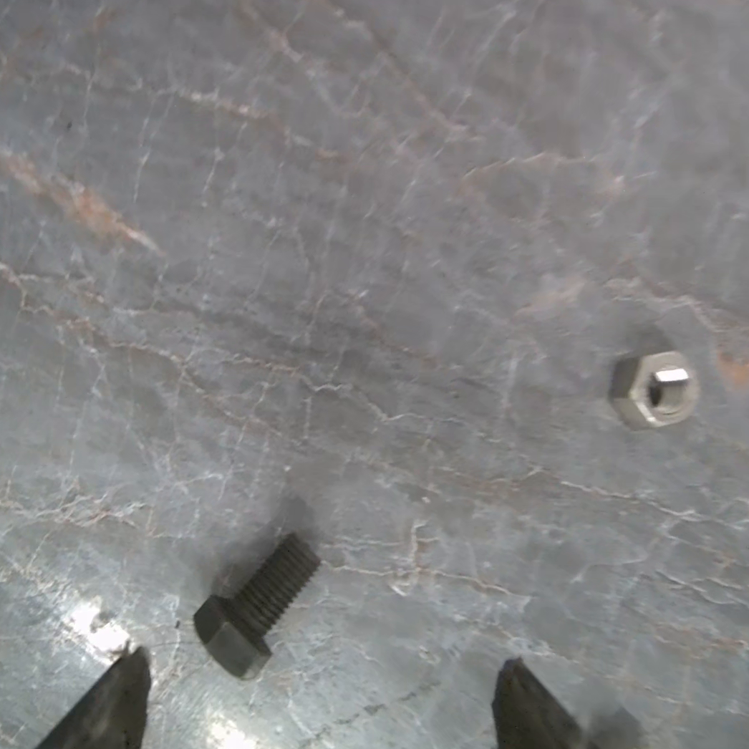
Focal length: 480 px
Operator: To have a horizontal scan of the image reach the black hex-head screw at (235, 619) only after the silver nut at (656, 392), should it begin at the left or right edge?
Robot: Right.
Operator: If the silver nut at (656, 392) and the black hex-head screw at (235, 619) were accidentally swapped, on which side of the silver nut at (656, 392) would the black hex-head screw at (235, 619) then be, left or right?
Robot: Right.
